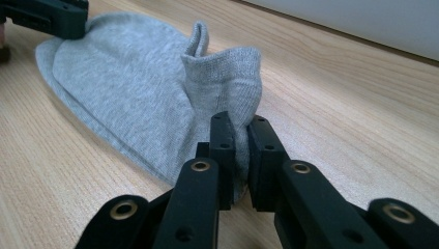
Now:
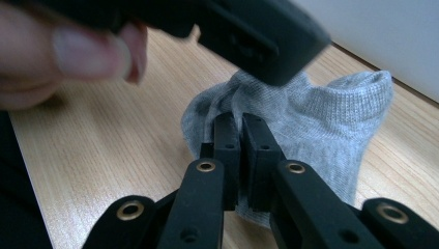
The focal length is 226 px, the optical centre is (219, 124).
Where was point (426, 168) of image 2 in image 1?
[276, 69]
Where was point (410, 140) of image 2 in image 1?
[267, 52]
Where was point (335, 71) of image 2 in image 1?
[211, 14]
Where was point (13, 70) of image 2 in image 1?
out of view
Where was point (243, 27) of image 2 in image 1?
moved
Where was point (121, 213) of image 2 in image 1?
on the gripper
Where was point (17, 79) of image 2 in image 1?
out of view
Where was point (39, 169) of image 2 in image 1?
out of view
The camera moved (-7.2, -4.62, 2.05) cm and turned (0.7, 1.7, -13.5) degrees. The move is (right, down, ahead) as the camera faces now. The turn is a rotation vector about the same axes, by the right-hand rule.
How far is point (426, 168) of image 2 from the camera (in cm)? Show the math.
Same point in image 1: (276, 69)
Lens distortion: small
With the camera's turn undone = (276, 69) rotated by (-0.7, -1.7, 13.5) degrees = (280, 86)
Shift in x = 280 - 426 = -146 px
Pixels from centre = 280 - 219 = 61 px
Depth = (focal length × move right - pixels from centre × move ahead) / shift = (226 × (-7.2) - 61 × 2.05) / (-146) = (-1627.2 - 125.05) / (-146) = -1752.25 / (-146) = 12.0 cm
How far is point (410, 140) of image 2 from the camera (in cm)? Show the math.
Same point in image 1: (267, 52)
Lens distortion: small
With the camera's turn undone = (267, 52) rotated by (-0.7, -1.7, 13.5) degrees = (275, 68)
Shift in x = 275 - 410 = -135 px
Pixels from centre = 275 - 219 = 56 px
Depth = (focal length × move right - pixels from centre × move ahead) / shift = (226 × (-7.2) - 56 × 2.05) / (-135) = (-1627.2 - 114.8) / (-135) = -1742 / (-135) = 12.9 cm
